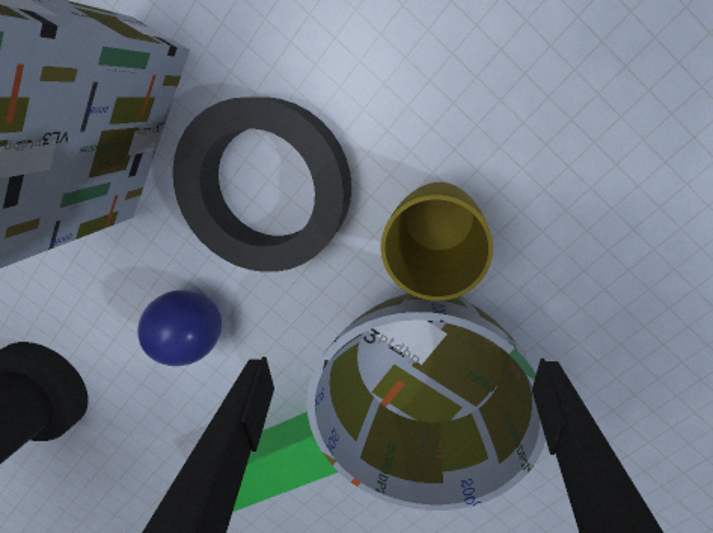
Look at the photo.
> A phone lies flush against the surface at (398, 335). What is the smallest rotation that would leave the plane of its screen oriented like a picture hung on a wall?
~90°
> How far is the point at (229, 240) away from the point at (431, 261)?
~13.5 centimetres
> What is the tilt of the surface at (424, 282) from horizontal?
~88°
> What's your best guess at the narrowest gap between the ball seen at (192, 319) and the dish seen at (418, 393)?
~8.3 centimetres
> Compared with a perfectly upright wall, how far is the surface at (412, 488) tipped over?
~8°
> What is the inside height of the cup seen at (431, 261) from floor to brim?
~6.2 centimetres
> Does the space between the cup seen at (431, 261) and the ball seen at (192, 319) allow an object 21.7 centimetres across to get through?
No
